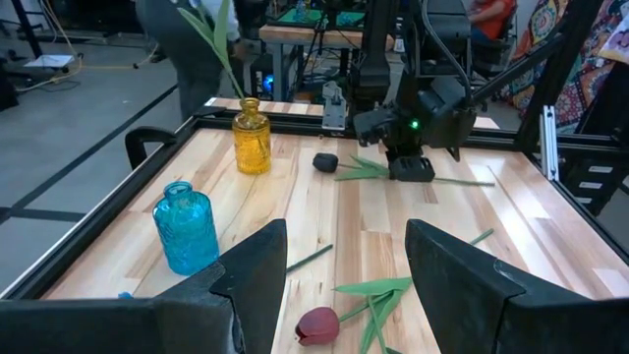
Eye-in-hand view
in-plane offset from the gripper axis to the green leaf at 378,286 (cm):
right by 6.1, down by 18.9
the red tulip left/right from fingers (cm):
left by 1.1
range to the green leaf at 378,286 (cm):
37.3
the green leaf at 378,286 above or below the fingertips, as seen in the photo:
below
